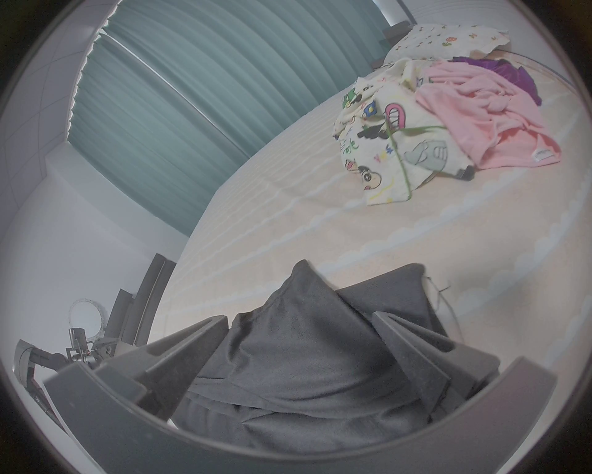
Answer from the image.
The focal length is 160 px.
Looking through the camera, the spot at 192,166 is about 145.7 centimeters away.
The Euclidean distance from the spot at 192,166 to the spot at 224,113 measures 69.7 centimeters.
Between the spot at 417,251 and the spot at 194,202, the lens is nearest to the spot at 417,251.
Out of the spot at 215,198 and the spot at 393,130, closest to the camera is the spot at 393,130.
